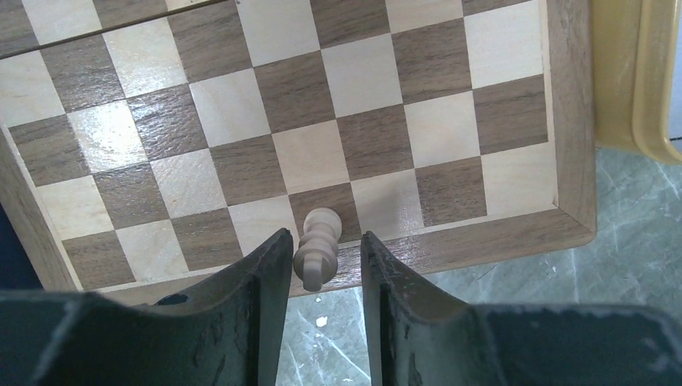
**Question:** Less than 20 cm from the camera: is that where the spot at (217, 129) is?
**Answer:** Yes

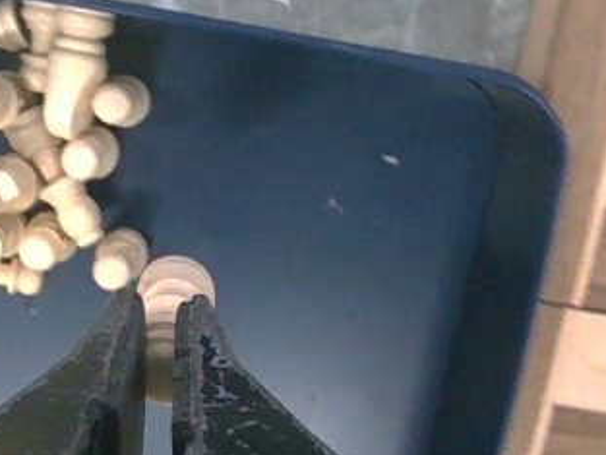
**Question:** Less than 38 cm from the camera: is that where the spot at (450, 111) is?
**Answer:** Yes

